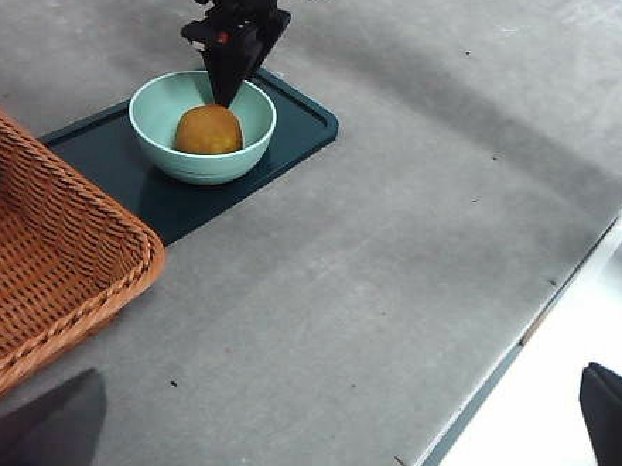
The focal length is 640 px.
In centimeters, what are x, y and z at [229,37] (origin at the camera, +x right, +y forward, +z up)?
(-6.7, 53.3, 16.2)

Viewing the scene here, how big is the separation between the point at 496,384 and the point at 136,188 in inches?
13.09

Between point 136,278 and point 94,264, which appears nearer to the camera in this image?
point 136,278

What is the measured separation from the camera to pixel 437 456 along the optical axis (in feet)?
1.392

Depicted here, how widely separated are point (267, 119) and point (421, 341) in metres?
0.234

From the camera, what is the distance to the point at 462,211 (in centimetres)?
58.5

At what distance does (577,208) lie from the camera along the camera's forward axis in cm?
60.6

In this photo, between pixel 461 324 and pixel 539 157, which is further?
pixel 539 157

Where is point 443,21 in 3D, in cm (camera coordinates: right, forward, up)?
(17.2, 82.5, 27.5)

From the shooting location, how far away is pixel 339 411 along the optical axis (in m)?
0.435

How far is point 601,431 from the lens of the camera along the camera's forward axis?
0.359 feet

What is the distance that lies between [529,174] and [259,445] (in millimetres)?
387

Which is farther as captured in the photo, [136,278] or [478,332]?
[478,332]

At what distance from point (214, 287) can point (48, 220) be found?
0.129 metres

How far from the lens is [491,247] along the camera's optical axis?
21.92 inches

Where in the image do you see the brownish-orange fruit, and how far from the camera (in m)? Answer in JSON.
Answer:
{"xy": [208, 129], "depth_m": 0.544}

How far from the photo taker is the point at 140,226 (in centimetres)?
44.2

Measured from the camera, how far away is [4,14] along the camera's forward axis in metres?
0.710
